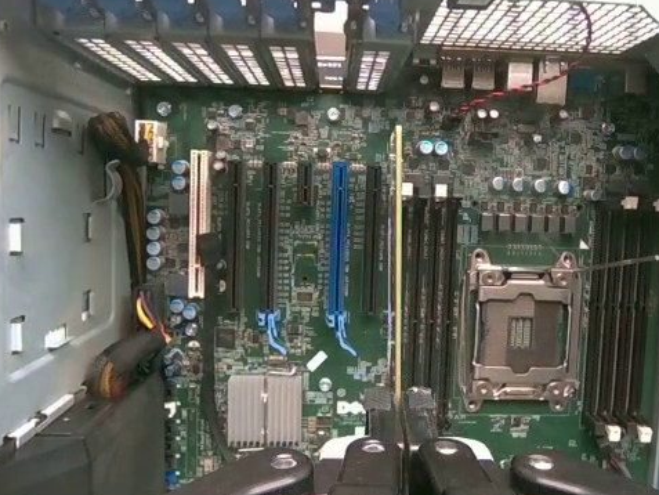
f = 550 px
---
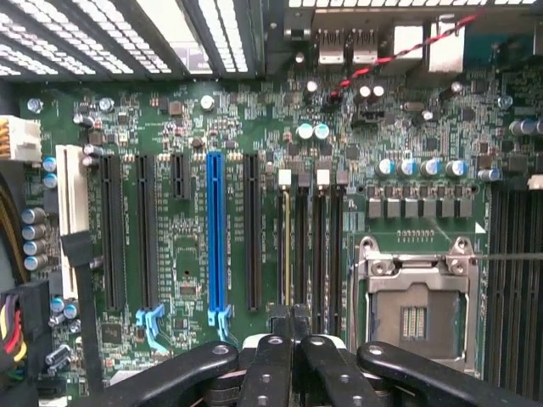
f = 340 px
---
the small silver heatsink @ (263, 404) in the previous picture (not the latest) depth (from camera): 34 cm
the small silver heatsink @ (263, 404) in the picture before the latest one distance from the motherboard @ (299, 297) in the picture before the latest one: 7 cm
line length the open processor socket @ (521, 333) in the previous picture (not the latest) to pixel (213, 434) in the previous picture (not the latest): 20 cm
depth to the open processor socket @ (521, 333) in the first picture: 34 cm
